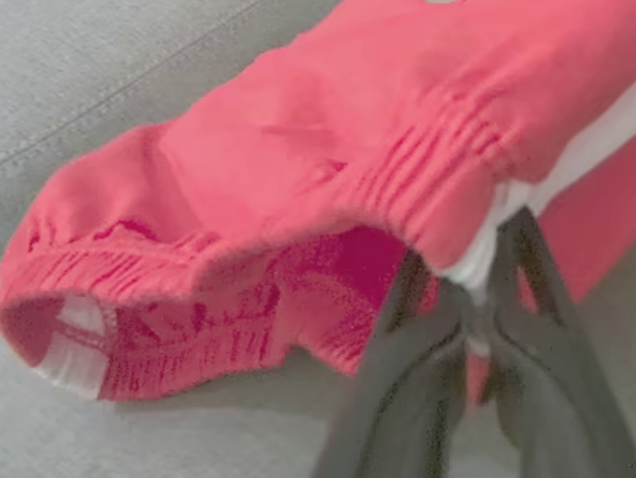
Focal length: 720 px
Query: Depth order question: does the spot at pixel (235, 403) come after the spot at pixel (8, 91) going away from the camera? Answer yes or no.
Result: No.
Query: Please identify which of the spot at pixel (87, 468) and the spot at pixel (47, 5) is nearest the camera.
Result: The spot at pixel (87, 468).
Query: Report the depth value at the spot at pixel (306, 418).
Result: About 20.5 cm.
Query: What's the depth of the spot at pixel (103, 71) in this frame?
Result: About 46.4 cm.
